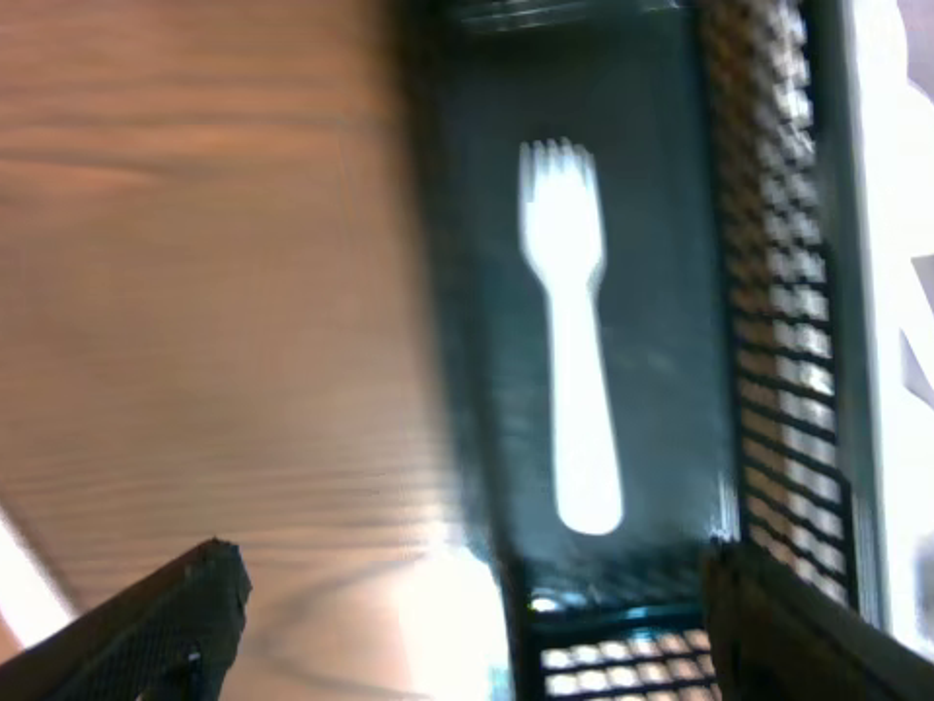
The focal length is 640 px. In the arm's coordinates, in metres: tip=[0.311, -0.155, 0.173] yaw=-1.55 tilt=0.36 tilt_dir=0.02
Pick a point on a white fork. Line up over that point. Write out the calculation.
White fork: pixel (563, 226)
Going straight down, the gripper lands at: (463, 389)
Gap right in the image ≈ 0.040 m
Gap up in the image ≈ 0.070 m
Image right, in the arm's axes = (cos(yaw), sin(yaw)) = (cos(-1.55), sin(-1.55)) = (0.021, -1.000)
Image up, in the arm's axes = (-sin(yaw), cos(yaw)) = (1.000, 0.021)
Move = gap right · image right + gap up · image up = 0.040 · (0.021, -1.000) + 0.070 · (1.000, 0.021) = (0.071, -0.039) m
Target = tip + move = (0.311, -0.155) + (0.071, -0.039) = (0.382, -0.194) m
Length of the move = √(0.071² + (-0.039)²) = 0.081 m
Lined up before moving (within 0.02 m)? 0.081 ≥ 0.02, so no
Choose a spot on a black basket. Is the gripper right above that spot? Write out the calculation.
Black basket: pixel (691, 86)
Going straight down, the gripper lands at: (463, 389)
Gap right in the image ≈ 0.090 m
Gap up in the image ≈ 0.125 m
Image right, in the arm's axes = (cos(yaw), sin(yaw)) = (cos(-1.55), sin(-1.55)) = (0.021, -1.000)
Image up, in the arm's axes = (-sin(yaw), cos(yaw)) = (1.000, 0.021)
Move = gap right · image right + gap up · image up = 0.090 · (0.021, -1.000) + 0.125 · (1.000, 0.021) = (0.127, -0.087) m
Target = tip + move = (0.311, -0.155) + (0.127, -0.087) = (0.438, -0.242) m
Length of the move = √(0.127² + (-0.087)²) = 0.154 m
Lined up (within 0.02 m)? 0.154 ≥ 0.02, so no
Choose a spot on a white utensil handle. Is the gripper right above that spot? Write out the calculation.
White utensil handle: pixel (584, 448)
Going straight down, the gripper lands at: (463, 389)
Gap right in the image ≈ 0.052 m
Gap up in the image ≈ -0.025 m
Image right, in the arm's axes = (cos(yaw), sin(yaw)) = (cos(-1.55), sin(-1.55)) = (0.021, -1.000)
Image up, in the arm's axes = (-sin(yaw), cos(yaw)) = (1.000, 0.021)
Move = gap right · image right + gap up · image up = 0.052 · (0.021, -1.000) + (-0.025) · (1.000, 0.021) = (-0.024, -0.053) m
Target = tip + move = (0.311, -0.155) + (-0.024, -0.053) = (0.287, -0.208) m
Length of the move = √((-0.024)² + (-0.053)²) = 0.058 m
Lined up (within 0.02 m)? 0.058 ≥ 0.02, so no
